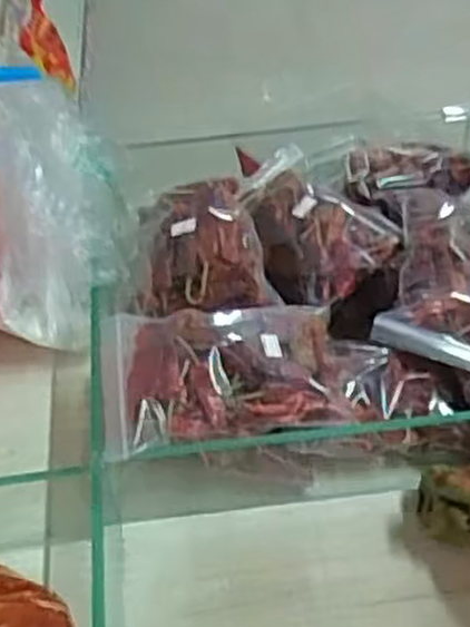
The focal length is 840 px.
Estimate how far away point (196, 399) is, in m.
0.596
